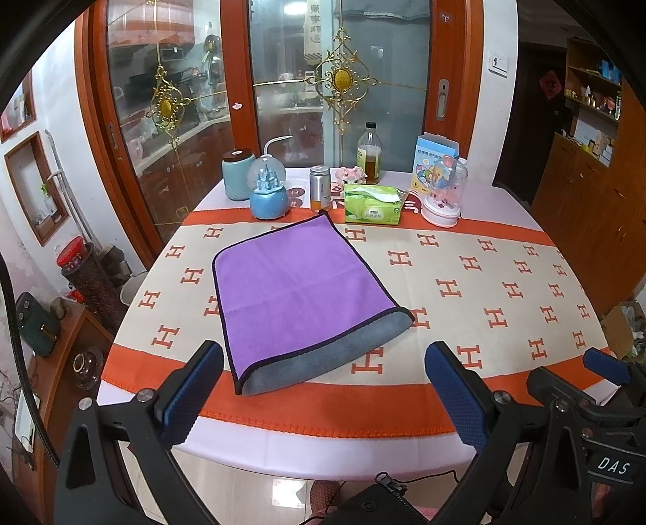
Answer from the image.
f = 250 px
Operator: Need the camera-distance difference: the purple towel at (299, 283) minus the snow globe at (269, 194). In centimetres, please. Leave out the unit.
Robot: -11.0
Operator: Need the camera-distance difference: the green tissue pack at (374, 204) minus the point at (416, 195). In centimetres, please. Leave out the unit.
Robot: -15.4
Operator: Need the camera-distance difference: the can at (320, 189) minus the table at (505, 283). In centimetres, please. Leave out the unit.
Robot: 14.0
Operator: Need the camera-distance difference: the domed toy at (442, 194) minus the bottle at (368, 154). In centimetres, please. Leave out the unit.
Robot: -12.1
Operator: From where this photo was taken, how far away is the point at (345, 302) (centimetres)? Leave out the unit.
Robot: 42.2
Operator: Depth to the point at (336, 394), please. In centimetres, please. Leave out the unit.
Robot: 31.5
